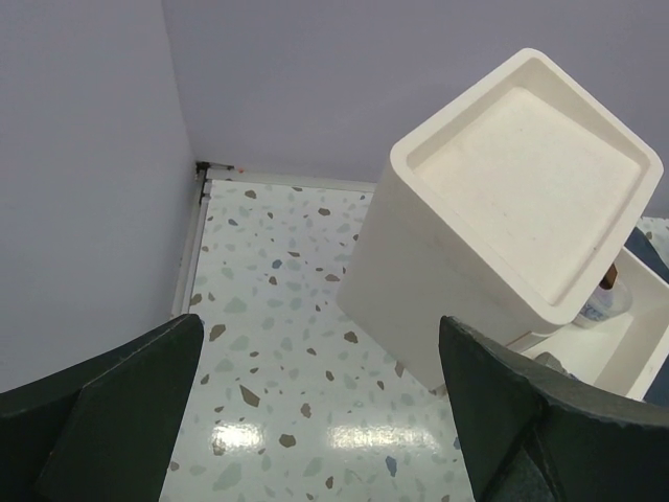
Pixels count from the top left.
| the spot at 582,424 z-depth | 62 mm. |
| the spot at 617,352 depth value | 487 mm. |
| depth reading for the spot at 374,47 | 498 mm. |
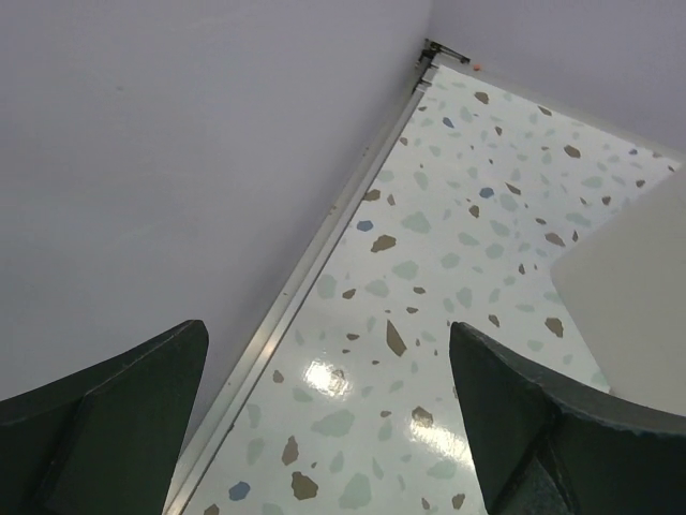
| the spot at 490,179 z-depth | 433 mm. |
| the spot at 323,494 depth value | 314 mm. |
| depth reading for the spot at 307,115 | 302 mm. |
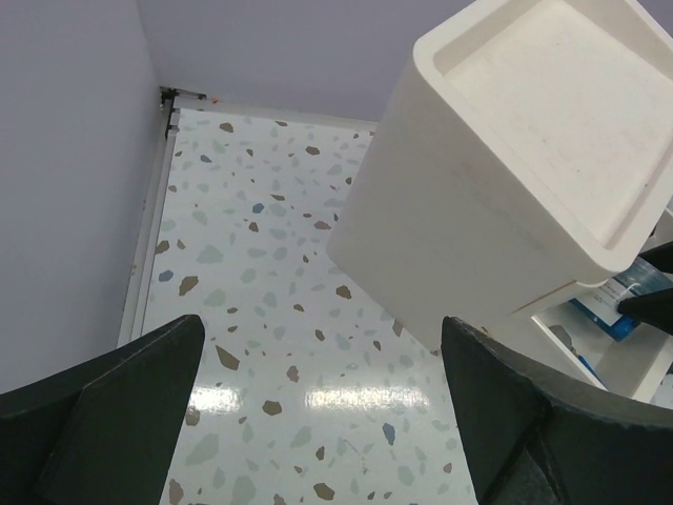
| the spot at 269,238 z-depth | 485 mm. |
| the spot at 332,189 depth value | 533 mm. |
| depth reading for the spot at 28,470 | 65 mm. |
